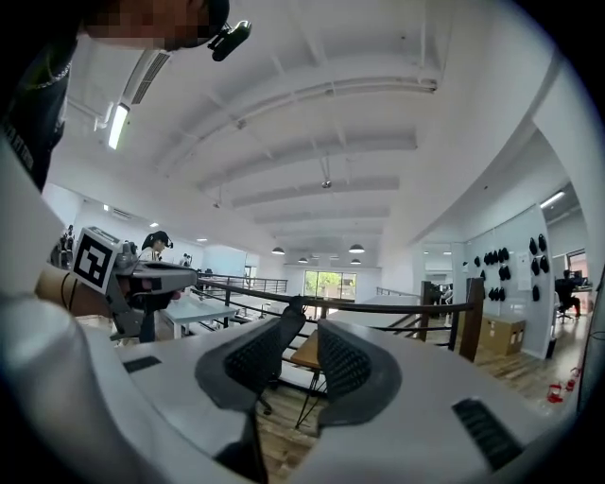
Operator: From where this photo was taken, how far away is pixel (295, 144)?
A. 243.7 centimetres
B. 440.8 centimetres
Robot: A
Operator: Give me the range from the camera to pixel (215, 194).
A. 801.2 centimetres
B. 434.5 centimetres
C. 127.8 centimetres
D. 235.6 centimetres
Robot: B
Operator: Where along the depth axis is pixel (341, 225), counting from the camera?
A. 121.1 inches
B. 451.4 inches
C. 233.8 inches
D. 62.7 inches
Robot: C
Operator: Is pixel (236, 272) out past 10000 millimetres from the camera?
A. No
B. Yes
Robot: A
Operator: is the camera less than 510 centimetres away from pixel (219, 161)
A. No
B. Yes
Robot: B
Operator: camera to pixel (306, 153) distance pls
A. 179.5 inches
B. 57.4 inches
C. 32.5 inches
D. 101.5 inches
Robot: D
